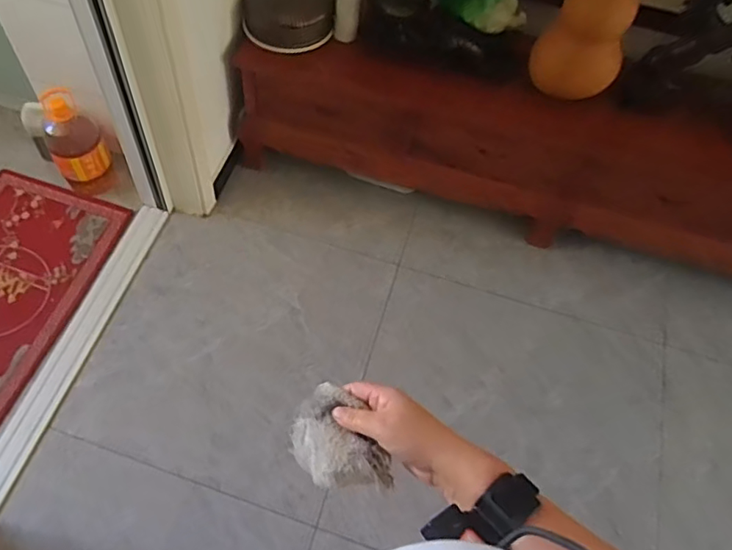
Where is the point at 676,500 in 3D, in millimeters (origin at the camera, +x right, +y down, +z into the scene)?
(742, 549, 1443)

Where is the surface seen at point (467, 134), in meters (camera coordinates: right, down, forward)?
(0.274, -0.391, 1.643)

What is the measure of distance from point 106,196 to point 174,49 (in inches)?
25.91

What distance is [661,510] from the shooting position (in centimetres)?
143.8

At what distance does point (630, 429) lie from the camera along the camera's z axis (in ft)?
4.99

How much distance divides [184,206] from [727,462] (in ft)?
5.29

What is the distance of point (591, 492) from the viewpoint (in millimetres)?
1465

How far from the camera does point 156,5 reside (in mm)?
1168

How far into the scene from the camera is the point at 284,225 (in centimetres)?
186.5

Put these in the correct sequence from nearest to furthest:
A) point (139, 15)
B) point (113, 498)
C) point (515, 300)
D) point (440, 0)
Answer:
point (139, 15) < point (113, 498) < point (440, 0) < point (515, 300)

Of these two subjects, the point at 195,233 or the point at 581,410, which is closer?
the point at 581,410

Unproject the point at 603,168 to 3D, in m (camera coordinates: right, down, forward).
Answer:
(0.619, -0.278, 1.584)

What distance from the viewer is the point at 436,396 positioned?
5.081 ft

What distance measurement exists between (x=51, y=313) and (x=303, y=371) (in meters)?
0.76

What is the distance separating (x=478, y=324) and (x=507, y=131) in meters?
0.54

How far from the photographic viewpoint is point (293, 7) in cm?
156.0

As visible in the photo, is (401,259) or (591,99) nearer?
(591,99)

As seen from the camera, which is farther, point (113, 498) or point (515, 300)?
point (515, 300)

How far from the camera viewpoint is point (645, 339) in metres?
1.69

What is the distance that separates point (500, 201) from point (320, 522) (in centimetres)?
103.9

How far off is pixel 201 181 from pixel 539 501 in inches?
56.87

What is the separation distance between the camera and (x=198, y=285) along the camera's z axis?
1.70m

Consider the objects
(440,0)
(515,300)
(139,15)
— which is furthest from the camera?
(515,300)
